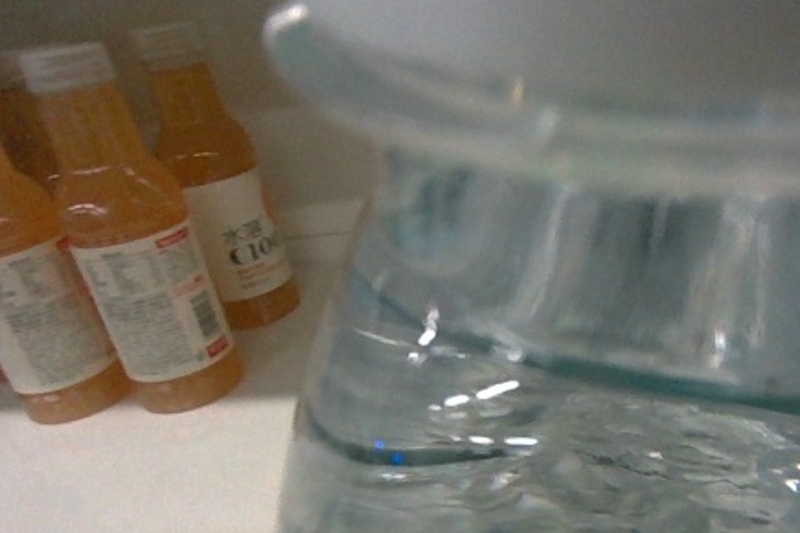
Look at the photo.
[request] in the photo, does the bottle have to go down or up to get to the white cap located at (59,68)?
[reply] Up.
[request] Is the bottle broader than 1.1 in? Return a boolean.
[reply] True
